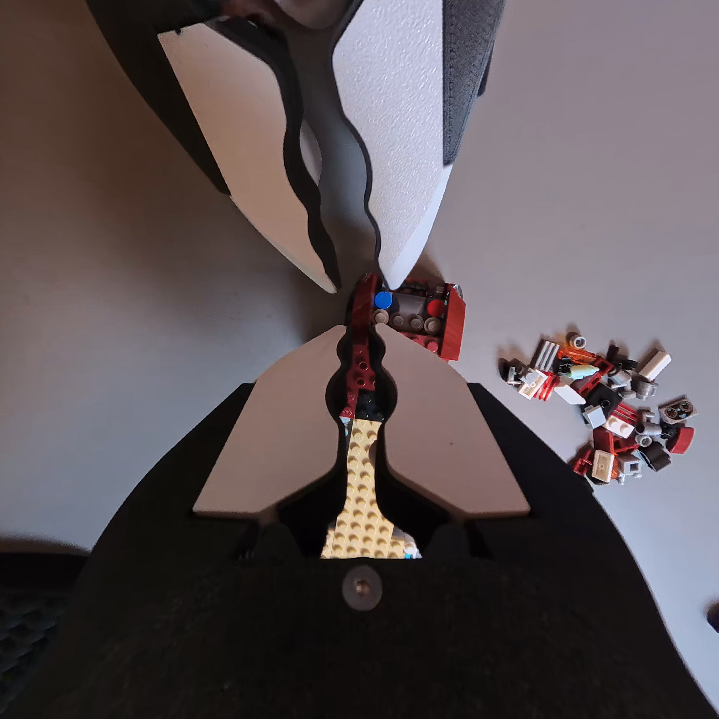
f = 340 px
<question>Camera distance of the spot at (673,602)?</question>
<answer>Around 22.9 cm</answer>
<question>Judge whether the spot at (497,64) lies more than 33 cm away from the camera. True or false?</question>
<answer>False</answer>
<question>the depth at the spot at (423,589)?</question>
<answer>Around 5.0 cm</answer>
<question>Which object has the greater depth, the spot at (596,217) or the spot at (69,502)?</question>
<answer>The spot at (69,502)</answer>
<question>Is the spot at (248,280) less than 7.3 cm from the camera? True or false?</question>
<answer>False</answer>
